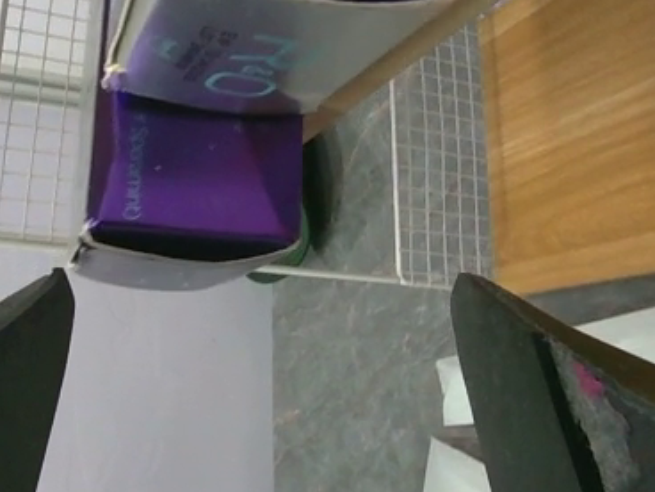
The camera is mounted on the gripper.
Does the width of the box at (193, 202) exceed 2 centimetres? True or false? true
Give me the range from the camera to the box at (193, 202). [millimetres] Somewhere near 120 millimetres.
